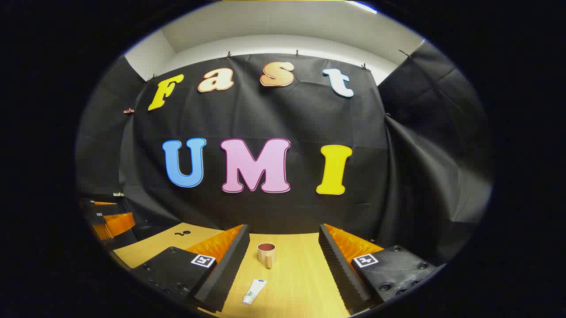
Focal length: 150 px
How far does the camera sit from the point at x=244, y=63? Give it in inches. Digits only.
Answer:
27.6
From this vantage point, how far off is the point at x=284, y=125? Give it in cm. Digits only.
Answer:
72.9
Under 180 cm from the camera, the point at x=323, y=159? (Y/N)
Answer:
Y.
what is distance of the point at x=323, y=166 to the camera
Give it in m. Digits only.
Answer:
0.738
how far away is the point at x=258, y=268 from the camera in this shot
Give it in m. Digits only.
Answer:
0.422
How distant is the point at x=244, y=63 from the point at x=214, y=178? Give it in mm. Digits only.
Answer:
860
